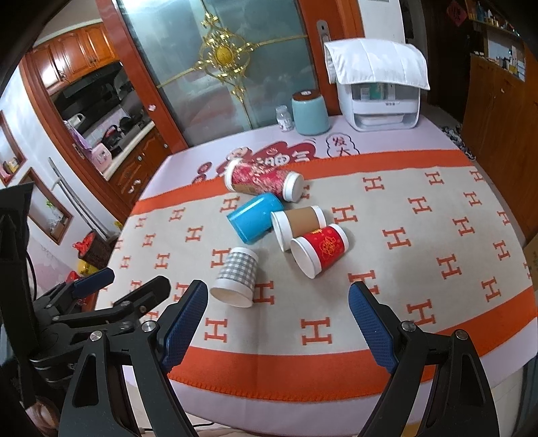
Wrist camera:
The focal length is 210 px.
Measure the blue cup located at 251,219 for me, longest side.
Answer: 103 mm
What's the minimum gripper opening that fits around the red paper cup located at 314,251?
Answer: 62 mm
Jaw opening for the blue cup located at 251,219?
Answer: 67 mm
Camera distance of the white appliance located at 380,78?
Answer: 390 mm
